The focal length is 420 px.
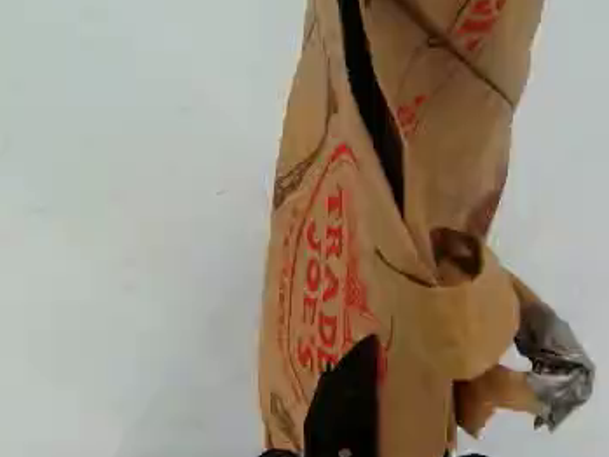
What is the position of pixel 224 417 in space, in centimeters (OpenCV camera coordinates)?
(-14.4, 33.7, 73.7)

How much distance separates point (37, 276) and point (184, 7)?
49.8cm

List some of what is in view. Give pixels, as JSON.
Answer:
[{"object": "bag", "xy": [325, 257]}]

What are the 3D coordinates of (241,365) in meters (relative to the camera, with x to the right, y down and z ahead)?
(-0.110, 0.241, 0.735)

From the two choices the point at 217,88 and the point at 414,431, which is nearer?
the point at 414,431

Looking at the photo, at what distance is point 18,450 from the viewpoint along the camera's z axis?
772mm

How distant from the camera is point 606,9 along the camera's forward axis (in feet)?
2.23

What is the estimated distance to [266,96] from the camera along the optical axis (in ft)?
2.42

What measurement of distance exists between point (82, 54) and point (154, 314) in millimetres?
425

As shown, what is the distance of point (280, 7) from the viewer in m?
0.73

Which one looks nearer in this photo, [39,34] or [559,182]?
[559,182]

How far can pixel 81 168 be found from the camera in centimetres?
76.5

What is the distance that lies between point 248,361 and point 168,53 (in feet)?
1.70

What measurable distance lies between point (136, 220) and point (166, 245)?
0.06 metres

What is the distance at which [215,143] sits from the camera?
2.440 feet

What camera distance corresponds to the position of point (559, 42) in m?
0.69

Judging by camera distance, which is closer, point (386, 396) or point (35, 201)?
point (386, 396)

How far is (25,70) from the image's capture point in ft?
2.54
